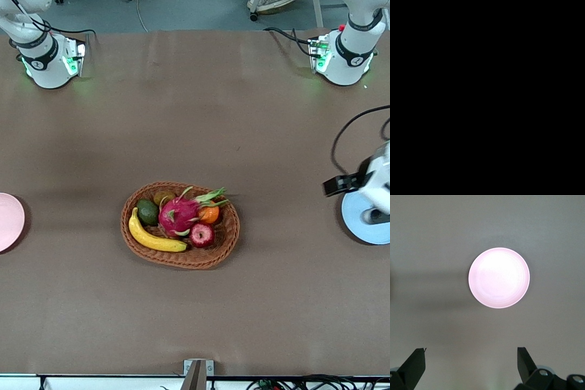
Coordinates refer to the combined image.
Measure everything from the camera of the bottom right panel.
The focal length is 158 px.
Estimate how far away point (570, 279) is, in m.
0.532
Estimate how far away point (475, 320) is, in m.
0.570
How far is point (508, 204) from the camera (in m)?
0.480
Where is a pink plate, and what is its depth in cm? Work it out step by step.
Location: (499, 277)
Endpoints: (468, 278), (529, 278)
Apparent size = 529 - 468 = 61 px
Real size ≈ 20.0 cm
Depth = focal length × real size / apparent size = 158 × 20.0 / 61 = 51.8 cm
